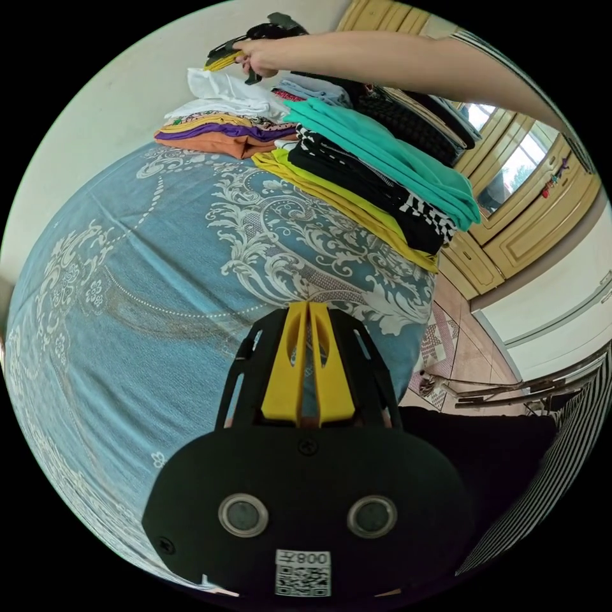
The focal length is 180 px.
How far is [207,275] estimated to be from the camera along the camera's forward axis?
219 millimetres

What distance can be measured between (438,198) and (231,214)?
1.134 ft

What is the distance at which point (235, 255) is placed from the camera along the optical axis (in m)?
0.24

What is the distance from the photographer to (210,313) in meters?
0.20

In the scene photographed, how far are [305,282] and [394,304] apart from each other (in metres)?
0.14

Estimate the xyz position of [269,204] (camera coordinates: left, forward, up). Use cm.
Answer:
(7.6, 29.5, 19.8)

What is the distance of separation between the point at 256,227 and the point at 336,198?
0.576 ft

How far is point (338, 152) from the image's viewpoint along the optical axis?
0.857 ft

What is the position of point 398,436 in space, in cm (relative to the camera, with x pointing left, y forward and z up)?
(-2.9, 4.7, -4.2)

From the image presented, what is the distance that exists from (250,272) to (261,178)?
0.26 meters

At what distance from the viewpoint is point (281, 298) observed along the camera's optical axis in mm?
228

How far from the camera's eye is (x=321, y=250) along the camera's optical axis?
0.27 meters

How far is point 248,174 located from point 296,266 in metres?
0.28

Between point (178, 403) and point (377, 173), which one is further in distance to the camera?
point (377, 173)

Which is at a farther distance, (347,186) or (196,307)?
(347,186)

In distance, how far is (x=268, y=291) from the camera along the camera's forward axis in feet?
0.75

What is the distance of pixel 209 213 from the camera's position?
0.853ft

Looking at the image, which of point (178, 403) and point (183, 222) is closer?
point (178, 403)

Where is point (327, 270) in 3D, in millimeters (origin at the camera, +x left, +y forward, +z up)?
(-25, 259, 59)

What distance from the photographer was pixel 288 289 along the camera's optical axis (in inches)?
9.17

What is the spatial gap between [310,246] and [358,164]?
7.57 inches
